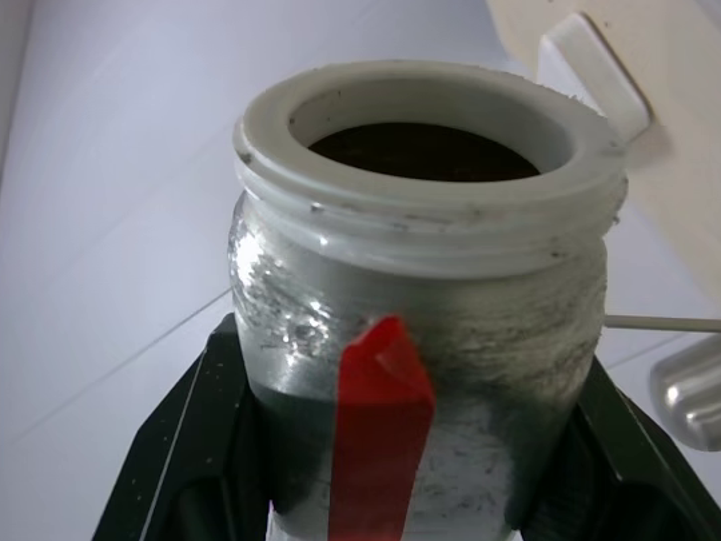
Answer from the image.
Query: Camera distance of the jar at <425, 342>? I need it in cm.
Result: approx. 5.4 cm
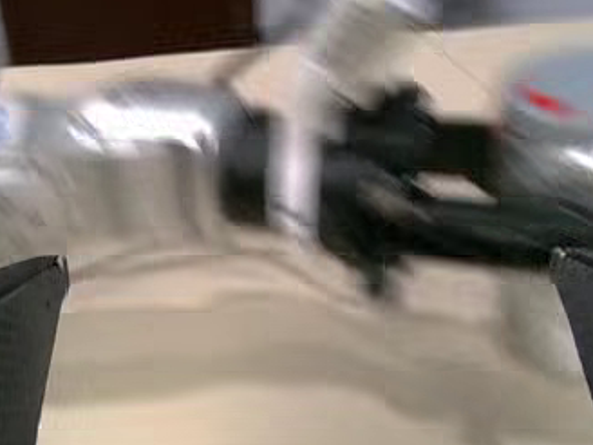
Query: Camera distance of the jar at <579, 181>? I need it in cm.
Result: approx. 23.7 cm
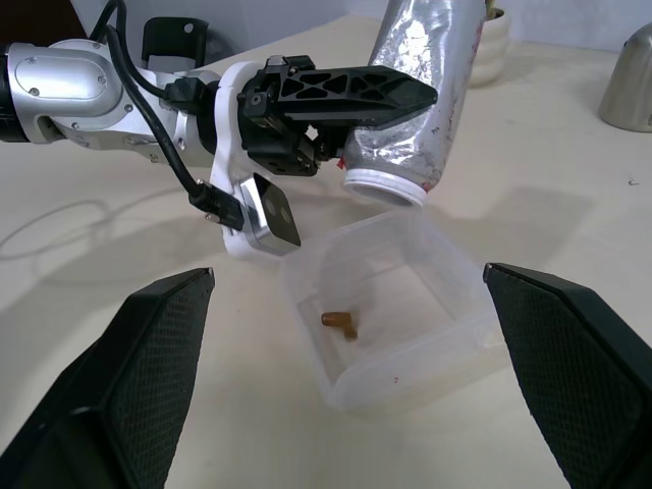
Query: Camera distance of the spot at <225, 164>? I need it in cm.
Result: approx. 20.3 cm
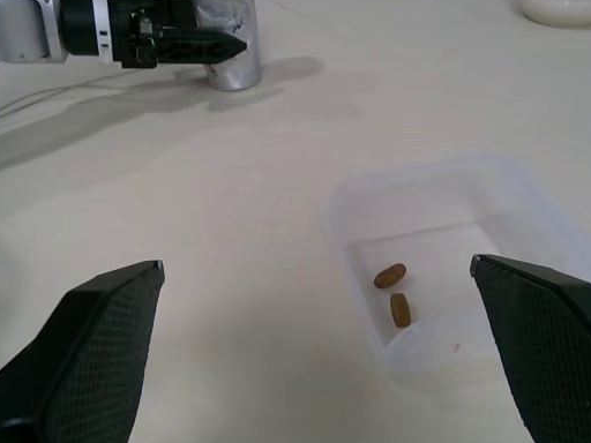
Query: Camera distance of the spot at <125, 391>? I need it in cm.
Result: approx. 7.7 cm
